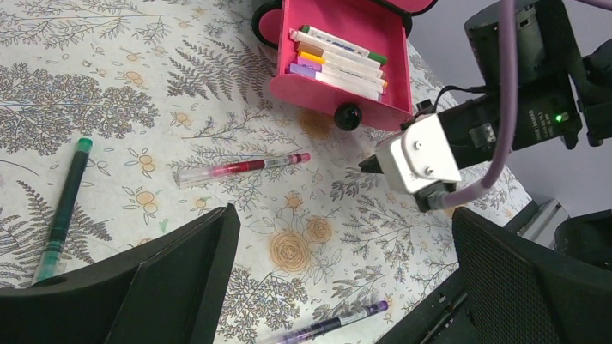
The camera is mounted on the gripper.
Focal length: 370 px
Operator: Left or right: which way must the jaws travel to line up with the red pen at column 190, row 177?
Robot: That's left.
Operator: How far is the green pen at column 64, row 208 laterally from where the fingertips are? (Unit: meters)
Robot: 0.190m to the left, roughly.
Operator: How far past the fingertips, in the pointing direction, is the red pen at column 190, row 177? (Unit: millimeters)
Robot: About 111mm.
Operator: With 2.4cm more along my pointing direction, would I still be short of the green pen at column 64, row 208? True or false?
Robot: True.
